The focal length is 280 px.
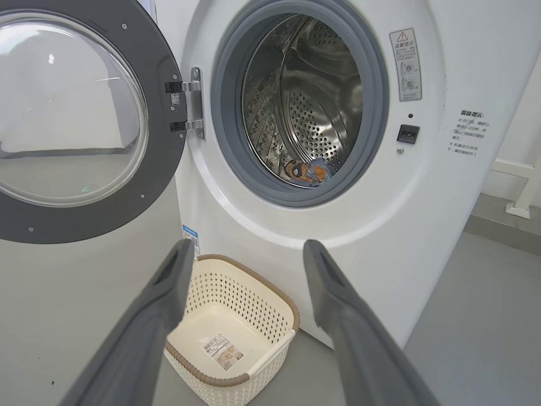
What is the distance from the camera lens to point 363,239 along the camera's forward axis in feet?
1.35

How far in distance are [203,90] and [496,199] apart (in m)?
1.01

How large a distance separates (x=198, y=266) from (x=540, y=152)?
3.289 ft

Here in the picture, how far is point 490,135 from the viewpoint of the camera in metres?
0.29

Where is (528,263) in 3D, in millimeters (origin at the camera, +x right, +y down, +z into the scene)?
(743, 175, 855)

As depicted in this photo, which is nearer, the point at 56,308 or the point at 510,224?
the point at 56,308

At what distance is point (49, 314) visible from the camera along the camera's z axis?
569 mm

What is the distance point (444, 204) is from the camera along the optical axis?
334mm

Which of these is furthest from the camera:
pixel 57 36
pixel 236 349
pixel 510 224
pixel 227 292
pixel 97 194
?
pixel 510 224

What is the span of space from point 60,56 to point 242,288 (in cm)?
50.9

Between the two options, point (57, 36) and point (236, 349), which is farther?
point (236, 349)

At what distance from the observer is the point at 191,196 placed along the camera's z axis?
63.0 cm

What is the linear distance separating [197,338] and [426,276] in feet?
1.42

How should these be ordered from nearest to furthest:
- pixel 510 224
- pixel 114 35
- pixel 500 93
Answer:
pixel 500 93 < pixel 114 35 < pixel 510 224

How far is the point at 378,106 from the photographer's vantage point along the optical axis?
0.35m

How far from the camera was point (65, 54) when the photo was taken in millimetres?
338

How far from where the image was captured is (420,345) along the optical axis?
57.6 cm

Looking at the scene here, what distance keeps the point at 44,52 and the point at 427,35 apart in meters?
0.46

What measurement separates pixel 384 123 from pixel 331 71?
1.139 ft

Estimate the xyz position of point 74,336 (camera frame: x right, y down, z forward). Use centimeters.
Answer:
(-40.9, 28.2, 53.1)

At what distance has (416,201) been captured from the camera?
0.35m

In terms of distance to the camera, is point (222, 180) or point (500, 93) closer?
point (500, 93)

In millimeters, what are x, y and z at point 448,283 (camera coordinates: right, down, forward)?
(453, 205, 752)
